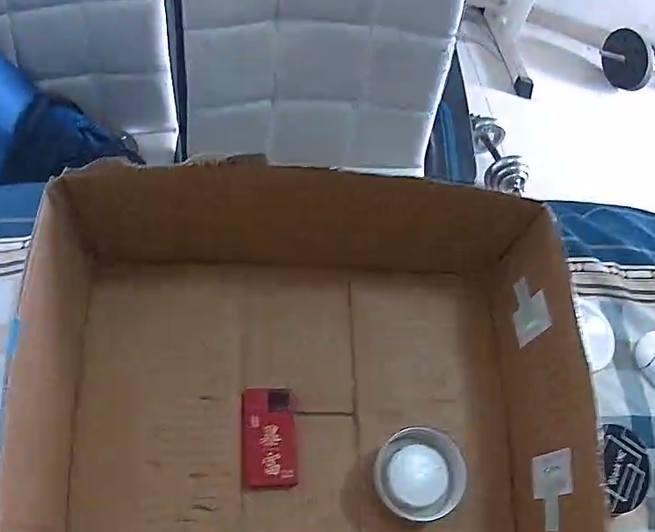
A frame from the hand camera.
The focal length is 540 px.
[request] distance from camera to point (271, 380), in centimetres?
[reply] 38.2 centimetres
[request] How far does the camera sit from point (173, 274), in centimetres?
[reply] 41.1 centimetres
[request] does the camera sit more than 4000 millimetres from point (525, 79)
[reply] No
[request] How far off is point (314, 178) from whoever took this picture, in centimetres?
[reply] 34.8 centimetres
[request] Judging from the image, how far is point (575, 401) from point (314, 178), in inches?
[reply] 8.7 inches
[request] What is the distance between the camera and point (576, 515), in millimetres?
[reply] 288 millimetres
